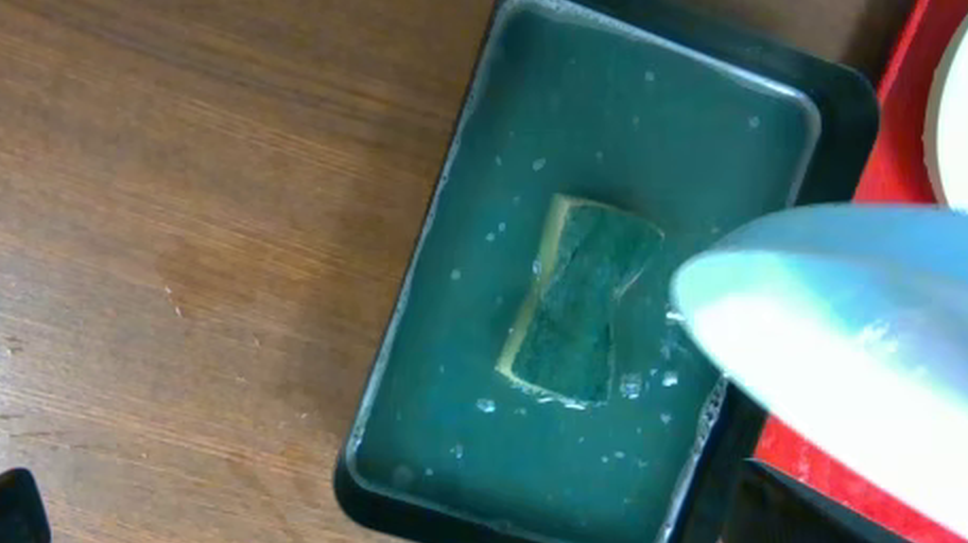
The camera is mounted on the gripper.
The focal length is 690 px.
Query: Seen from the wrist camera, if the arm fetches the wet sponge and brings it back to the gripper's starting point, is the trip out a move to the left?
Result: No
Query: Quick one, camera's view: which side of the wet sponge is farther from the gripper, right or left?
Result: Right
